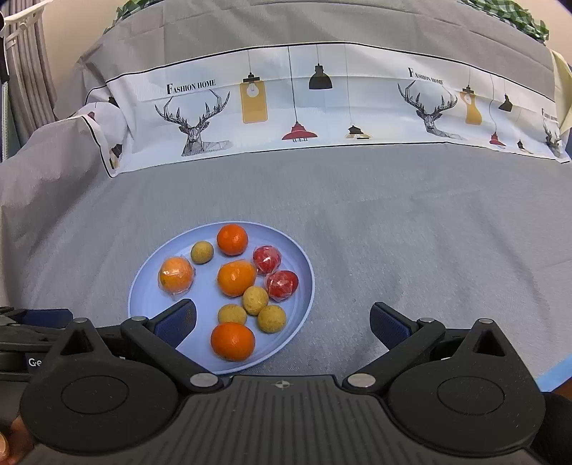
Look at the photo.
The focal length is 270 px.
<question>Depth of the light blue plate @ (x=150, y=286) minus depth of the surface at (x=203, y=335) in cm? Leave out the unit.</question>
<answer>4.1</answer>
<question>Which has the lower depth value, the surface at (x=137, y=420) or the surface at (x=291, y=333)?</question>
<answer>surface at (x=137, y=420)</answer>
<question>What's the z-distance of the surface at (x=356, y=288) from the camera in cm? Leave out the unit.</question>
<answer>27.3</answer>
